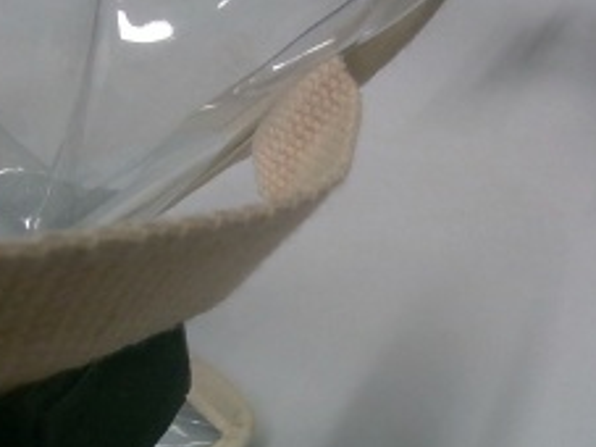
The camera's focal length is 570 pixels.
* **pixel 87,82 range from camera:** 28.8 cm.
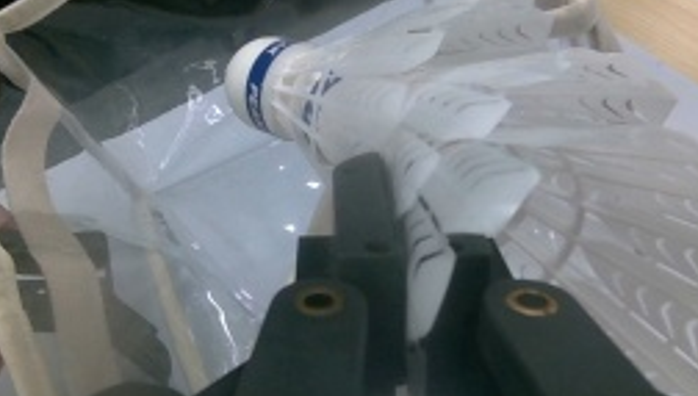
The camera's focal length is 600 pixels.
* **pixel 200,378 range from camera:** 32.2 cm.
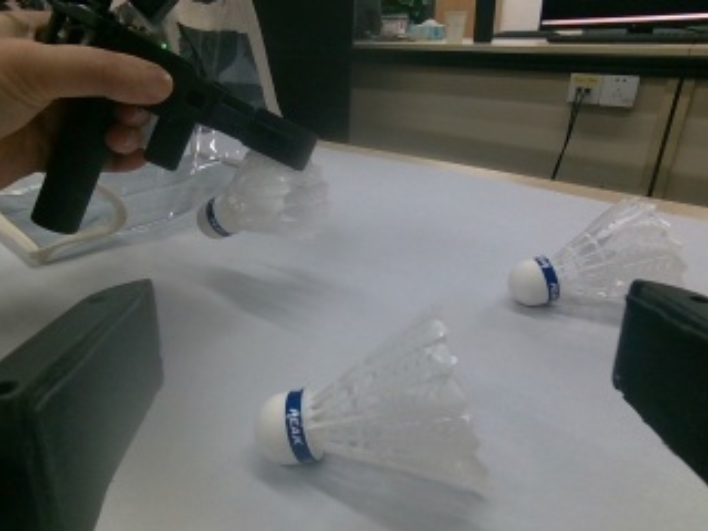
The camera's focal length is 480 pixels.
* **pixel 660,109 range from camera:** 126.3 cm.
